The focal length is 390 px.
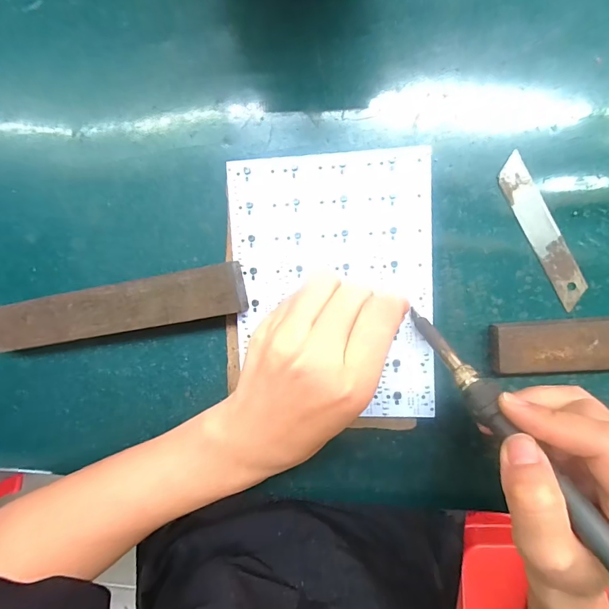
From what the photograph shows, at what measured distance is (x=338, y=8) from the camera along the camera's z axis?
0.819 ft

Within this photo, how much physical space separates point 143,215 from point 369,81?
17.6 cm

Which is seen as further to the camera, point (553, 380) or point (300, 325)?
point (553, 380)

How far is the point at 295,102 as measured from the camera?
0.848 ft

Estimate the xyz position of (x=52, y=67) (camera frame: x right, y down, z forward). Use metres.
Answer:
(-0.175, -0.164, 0.273)

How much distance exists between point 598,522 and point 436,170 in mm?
199

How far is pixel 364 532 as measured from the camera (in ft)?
1.188

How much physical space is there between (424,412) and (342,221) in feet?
0.434

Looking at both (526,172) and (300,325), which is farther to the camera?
(526,172)

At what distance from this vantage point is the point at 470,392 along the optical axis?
20.9 centimetres

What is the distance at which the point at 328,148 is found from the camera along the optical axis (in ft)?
0.843

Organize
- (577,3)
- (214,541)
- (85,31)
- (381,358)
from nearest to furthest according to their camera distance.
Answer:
(381,358) < (577,3) < (85,31) < (214,541)

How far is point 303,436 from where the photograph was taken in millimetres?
197

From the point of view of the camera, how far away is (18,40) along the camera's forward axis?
0.273 m

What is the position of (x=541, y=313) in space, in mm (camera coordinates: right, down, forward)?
(151, 6, 252)

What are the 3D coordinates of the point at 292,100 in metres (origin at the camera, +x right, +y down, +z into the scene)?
(-0.008, -0.134, 0.258)

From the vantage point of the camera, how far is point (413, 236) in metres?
0.245

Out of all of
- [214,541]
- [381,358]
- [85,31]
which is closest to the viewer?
[381,358]

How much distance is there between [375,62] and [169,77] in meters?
0.136

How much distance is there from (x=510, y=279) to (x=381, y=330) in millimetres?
116

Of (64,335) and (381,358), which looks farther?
(64,335)

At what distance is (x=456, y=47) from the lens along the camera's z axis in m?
0.240

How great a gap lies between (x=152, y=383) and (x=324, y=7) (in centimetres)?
27.9
